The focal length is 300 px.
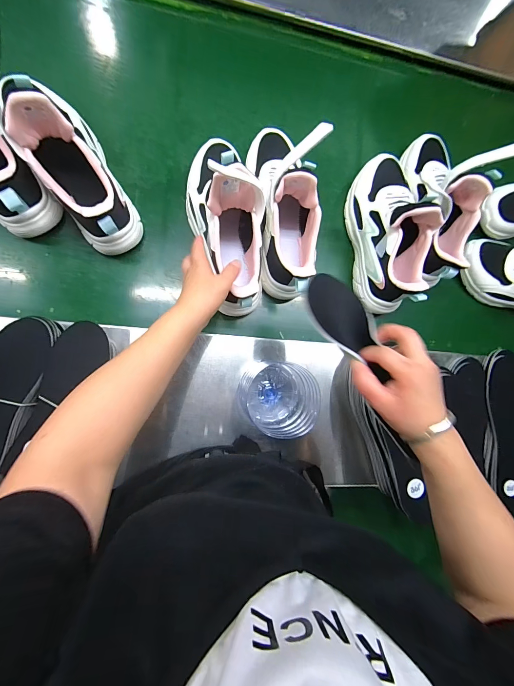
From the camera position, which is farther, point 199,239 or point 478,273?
point 478,273

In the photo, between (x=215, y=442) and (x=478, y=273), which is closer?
(x=215, y=442)

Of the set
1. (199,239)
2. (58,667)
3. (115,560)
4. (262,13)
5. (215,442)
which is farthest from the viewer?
(262,13)

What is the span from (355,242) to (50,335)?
0.498 metres

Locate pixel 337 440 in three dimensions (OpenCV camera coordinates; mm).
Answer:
(155, 187, 578)

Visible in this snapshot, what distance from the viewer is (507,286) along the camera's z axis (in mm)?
565

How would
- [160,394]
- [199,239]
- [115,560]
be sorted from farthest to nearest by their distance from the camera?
[199,239] > [160,394] > [115,560]

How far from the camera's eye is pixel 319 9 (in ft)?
1.777

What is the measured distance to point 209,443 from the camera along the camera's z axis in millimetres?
468

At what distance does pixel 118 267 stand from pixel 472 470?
20.98 inches

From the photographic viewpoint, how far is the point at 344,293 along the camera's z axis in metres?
0.349

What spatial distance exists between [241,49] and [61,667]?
789mm

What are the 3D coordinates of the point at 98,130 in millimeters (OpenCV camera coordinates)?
(-249, -335, 474)

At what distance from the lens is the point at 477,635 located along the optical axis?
19.3cm

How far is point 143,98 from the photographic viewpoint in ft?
1.637

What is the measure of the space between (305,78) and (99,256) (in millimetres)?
519

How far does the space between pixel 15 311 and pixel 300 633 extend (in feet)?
1.724

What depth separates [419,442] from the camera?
29.4 centimetres

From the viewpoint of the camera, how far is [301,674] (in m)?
0.126

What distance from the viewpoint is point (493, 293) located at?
585 mm

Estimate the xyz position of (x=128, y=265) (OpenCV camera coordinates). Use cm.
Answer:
(-20.9, -12.7, 49.0)

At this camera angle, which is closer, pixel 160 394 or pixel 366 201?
pixel 160 394

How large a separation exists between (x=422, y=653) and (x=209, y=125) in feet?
2.215
